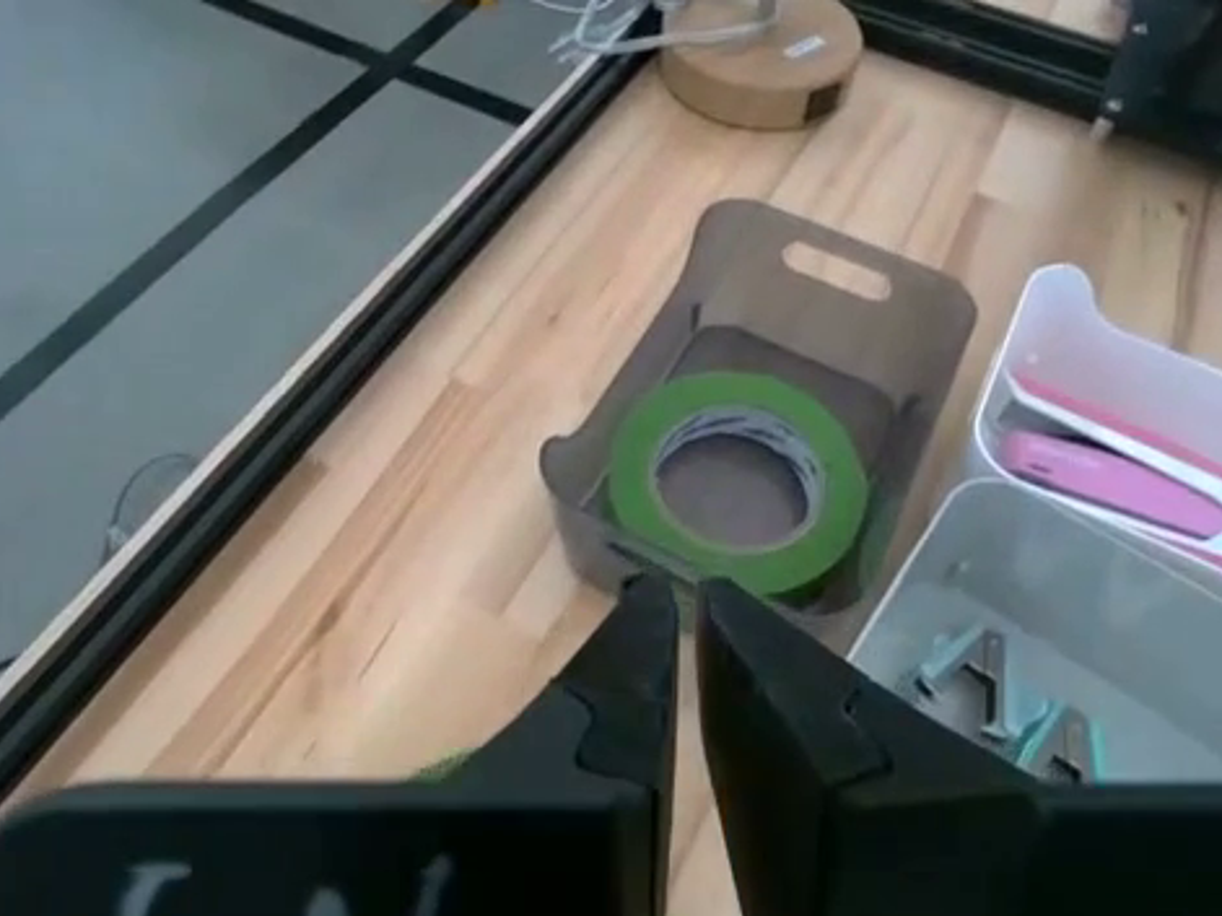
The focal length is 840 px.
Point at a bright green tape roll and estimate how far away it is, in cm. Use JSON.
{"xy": [748, 406], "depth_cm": 41.4}
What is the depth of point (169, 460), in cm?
144.3
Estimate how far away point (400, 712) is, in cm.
35.3
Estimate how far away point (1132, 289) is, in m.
0.51
